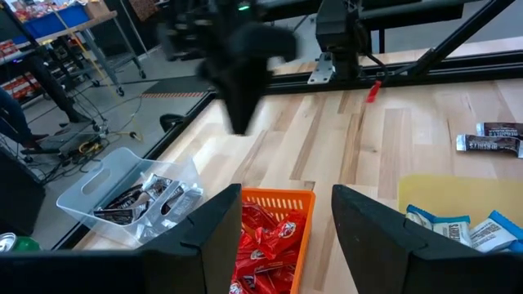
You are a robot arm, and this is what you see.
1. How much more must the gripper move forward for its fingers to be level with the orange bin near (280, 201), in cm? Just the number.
19.3
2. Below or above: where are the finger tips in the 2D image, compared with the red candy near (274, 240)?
above
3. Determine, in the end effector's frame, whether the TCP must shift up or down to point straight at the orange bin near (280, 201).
down
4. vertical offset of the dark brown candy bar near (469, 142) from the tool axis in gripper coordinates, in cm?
5.8 down
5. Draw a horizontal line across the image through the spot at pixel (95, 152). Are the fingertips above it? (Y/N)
N
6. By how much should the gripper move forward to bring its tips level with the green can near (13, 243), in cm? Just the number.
13.3
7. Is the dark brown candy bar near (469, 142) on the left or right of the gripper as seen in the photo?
right
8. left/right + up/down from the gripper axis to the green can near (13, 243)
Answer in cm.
28.0 left, then 13.6 down
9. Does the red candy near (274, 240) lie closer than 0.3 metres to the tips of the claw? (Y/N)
Y
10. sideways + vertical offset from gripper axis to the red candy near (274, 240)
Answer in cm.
0.1 right, then 13.2 down
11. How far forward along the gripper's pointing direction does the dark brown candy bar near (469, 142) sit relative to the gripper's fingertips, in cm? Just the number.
24.6
